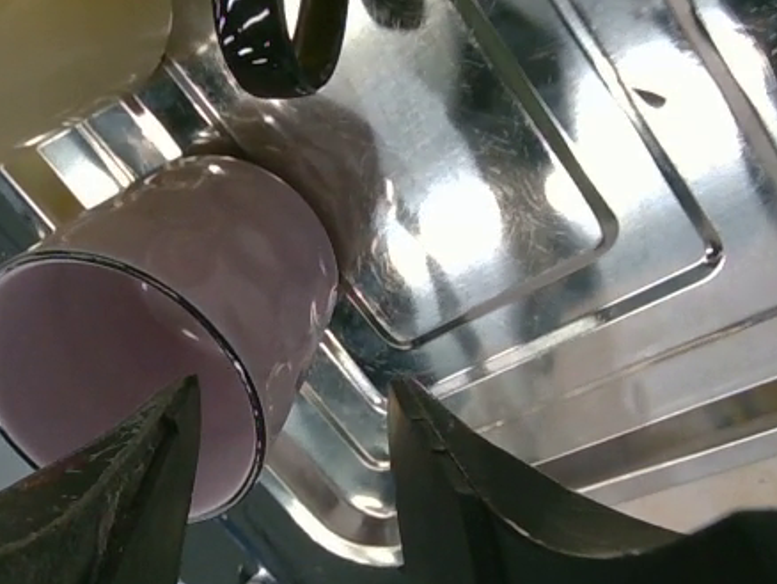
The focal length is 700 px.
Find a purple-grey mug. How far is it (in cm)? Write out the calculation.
Pixel: (199, 276)
Edges: (15, 259), (300, 381)
Apparent span = sqrt((300 - 15)^2 + (381 - 259)^2) = 310 px
Physical span: about 8.1 cm
Depth = focal length * physical span / apparent span = 700 * 8.1 / 310 = 18.3 cm
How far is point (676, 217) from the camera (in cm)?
20.2
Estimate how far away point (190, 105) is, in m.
0.23
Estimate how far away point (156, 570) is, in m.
0.10
